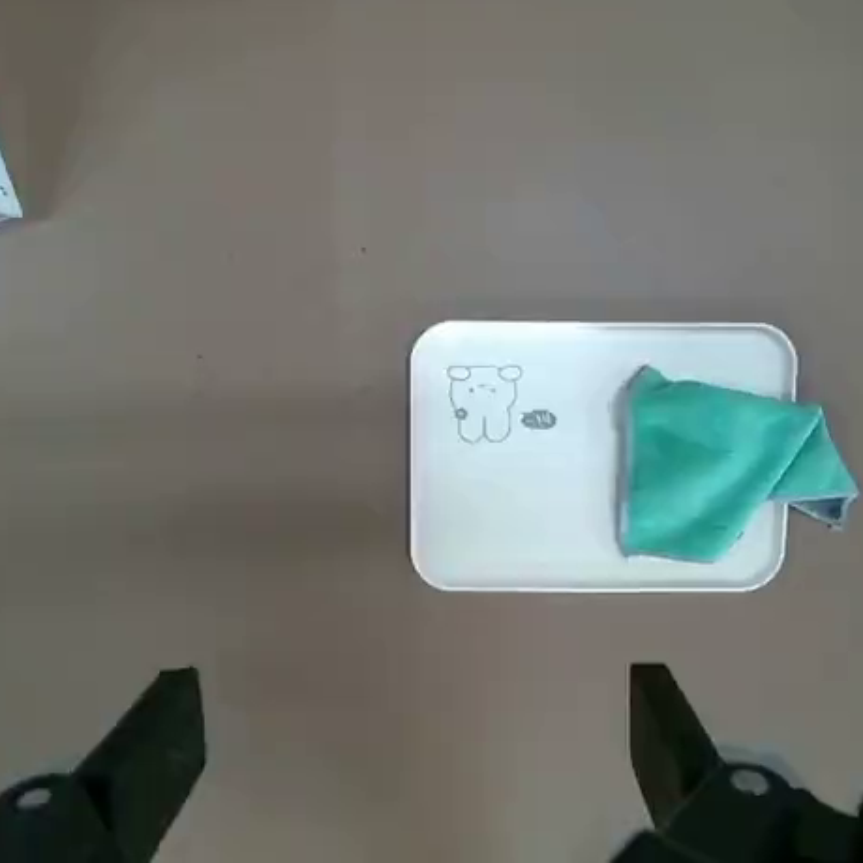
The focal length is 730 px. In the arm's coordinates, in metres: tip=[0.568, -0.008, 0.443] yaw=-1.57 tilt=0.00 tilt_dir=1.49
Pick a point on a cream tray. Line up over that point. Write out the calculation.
Cream tray: at (507, 505)
Going straight down, the gripper lands at: (455, 421)
Offset right in the image ≈ 0.042 m
Offset up in the image ≈ -0.070 m
Image right, in the arm's axes = (cos(yaw), sin(yaw)) = (cos(-1.57), sin(-1.57)) = (0.001, -1.000)
Image up, in the arm's axes = (-sin(yaw), cos(yaw)) = (1.000, 0.001)
Move = offset right * image right + offset up * image up = 0.042 * (0.001, -1.000) + (-0.070) * (1.000, 0.001) = (-0.070, -0.042) m
New position = tip + move = (0.568, -0.008) + (-0.070, -0.042) = (0.498, -0.050) m
Length of the move = sqrt((-0.070)^2 + (-0.042)^2) = 0.082 m
Lined up already (within 0.02 m)? 0.082 >= 0.02, so no
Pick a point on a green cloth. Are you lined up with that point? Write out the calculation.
Green cloth: at (713, 466)
Going straight down, the gripper lands at: (455, 421)
Offset right in the image ≈ 0.198 m
Offset up in the image ≈ -0.031 m
Image right, in the arm's axes = (cos(yaw), sin(yaw)) = (cos(-1.57), sin(-1.57)) = (0.001, -1.000)
Image up, in the arm's axes = (-sin(yaw), cos(yaw)) = (1.000, 0.001)
Move = offset right * image right + offset up * image up = 0.198 * (0.001, -1.000) + (-0.031) * (1.000, 0.001) = (-0.031, -0.198) m
New position = tip + move = (0.568, -0.008) + (-0.031, -0.198) = (0.537, -0.206) m
Length of the move = sqrt((-0.031)^2 + (-0.198)^2) = 0.200 m
Lined up (within 0.02 m)? 0.200 >= 0.02, so no
